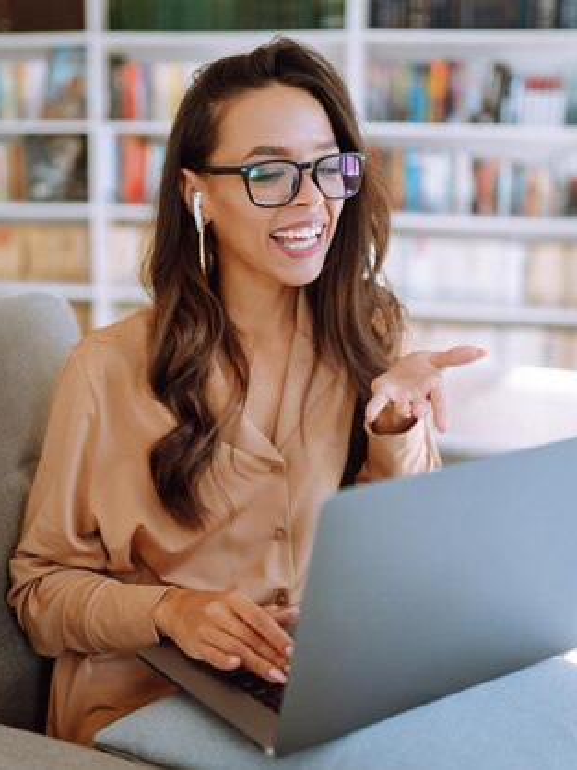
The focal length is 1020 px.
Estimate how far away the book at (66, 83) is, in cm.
427.0
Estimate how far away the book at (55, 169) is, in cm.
436.3
